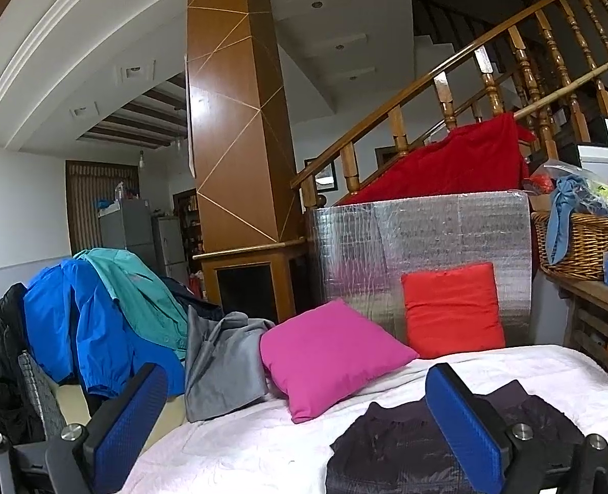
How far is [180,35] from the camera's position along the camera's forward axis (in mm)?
2089

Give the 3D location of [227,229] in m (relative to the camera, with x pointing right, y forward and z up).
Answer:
(-0.327, 1.316, 0.078)

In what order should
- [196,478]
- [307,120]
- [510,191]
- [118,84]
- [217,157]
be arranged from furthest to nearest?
[307,120] > [118,84] > [217,157] > [510,191] > [196,478]

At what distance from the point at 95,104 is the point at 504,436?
3876 millimetres

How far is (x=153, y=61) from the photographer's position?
232.6 centimetres

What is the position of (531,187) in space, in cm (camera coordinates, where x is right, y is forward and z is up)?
(83.8, 92.2, 24.1)

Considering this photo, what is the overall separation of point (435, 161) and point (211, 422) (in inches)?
50.57

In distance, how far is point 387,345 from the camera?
0.86 meters

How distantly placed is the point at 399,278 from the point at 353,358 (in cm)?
61.3

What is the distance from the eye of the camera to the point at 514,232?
1.10 metres

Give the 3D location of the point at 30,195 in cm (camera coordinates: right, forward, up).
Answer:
(-353.2, 288.7, 78.9)

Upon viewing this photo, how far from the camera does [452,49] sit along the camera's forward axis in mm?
3112

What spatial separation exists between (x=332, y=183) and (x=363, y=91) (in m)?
1.57

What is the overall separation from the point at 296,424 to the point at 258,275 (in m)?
0.69

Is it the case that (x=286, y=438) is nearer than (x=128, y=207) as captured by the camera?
Yes

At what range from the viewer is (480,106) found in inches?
89.43

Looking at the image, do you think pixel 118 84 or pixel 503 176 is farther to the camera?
pixel 118 84

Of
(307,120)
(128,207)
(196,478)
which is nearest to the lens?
(196,478)

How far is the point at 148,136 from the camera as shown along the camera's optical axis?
423.7cm

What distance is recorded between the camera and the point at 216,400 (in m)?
0.79

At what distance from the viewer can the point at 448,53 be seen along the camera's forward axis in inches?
125.25

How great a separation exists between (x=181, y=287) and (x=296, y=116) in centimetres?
398.3

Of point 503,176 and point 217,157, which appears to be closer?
point 503,176
